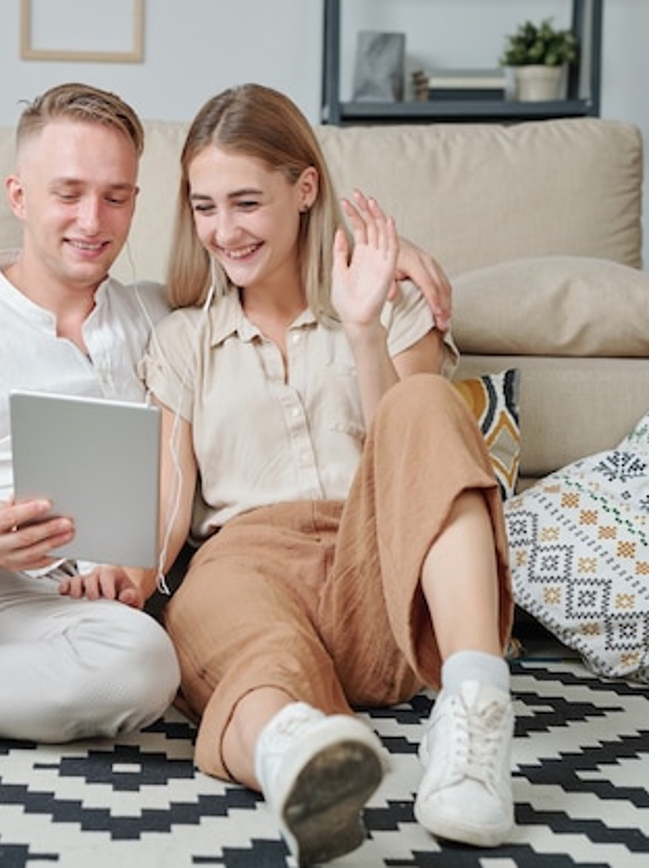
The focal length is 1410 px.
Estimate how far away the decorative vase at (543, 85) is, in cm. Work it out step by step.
Edges: (513, 83), (567, 83)
Actual size ~ 14.6 cm
Apparent size = 567 - 513 = 54 px
Depth = focal length * actual size / apparent size = 1410 * 14.6 / 54 = 381.2 cm
